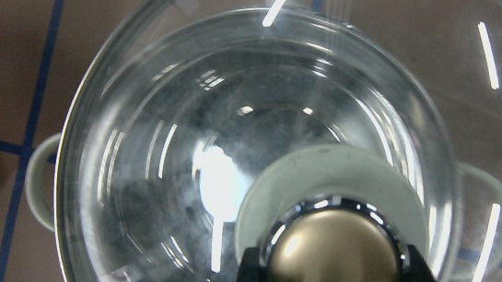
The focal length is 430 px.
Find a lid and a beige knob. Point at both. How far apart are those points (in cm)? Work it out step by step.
Lid: pixel (373, 41), depth ≈ 23.0 cm
Beige knob: pixel (334, 269), depth ≈ 13.4 cm
Difference across the image ≈ 9.2 cm
Depth difference = 23.0 - 13.4 = 9.6 cm
Straight-line distance = √(difference across the image² + depth difference²) = √(9.2² + 9.6²) = 13.3 cm
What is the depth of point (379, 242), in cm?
13.4
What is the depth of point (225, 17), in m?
0.20
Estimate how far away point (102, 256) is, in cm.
19.6
